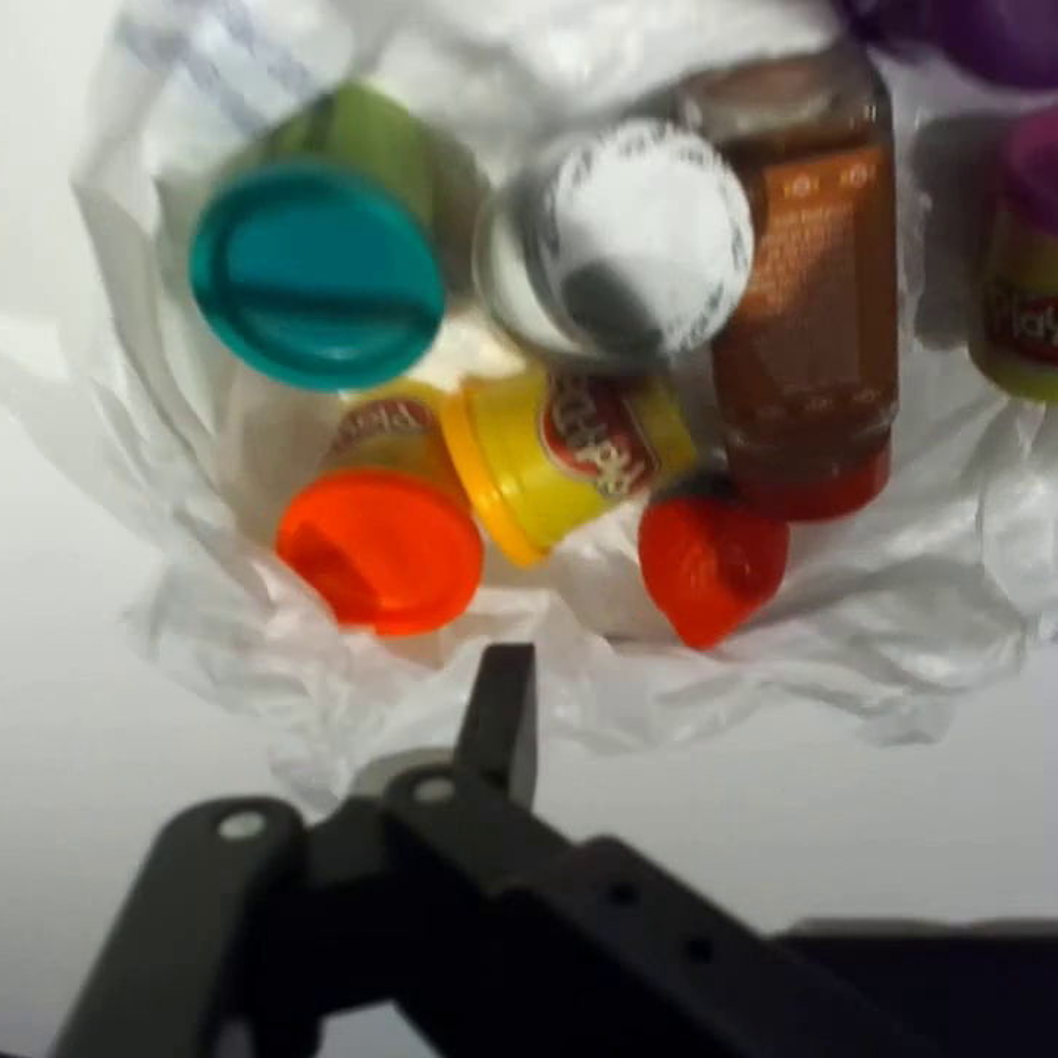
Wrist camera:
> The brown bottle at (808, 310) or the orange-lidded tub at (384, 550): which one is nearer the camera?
The brown bottle, it seems.
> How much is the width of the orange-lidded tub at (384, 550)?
Maybe 47 millimetres.
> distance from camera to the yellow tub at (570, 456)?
Roughly 267 millimetres.
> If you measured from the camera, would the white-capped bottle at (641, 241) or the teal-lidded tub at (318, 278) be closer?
I'd say the white-capped bottle.
